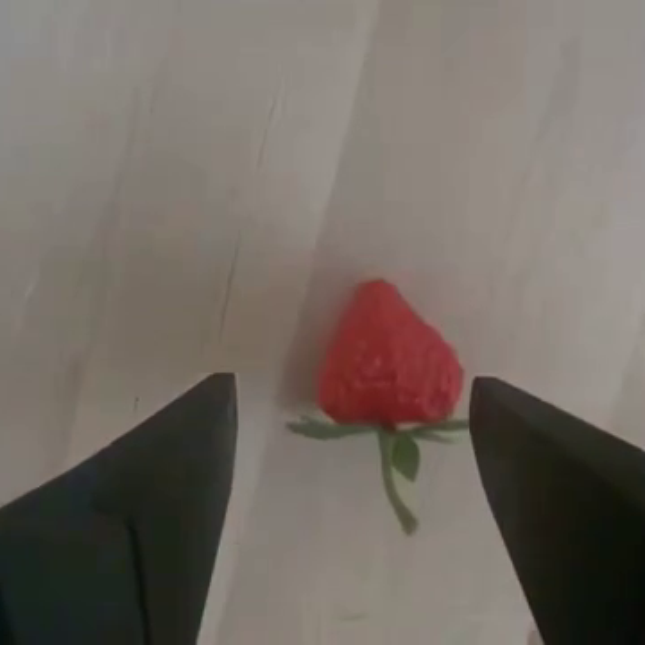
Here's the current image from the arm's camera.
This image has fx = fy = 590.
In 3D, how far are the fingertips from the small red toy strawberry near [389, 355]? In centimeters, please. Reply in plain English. The small red toy strawberry near [389, 355] lies roughly 2.8 centimeters from the fingertips.
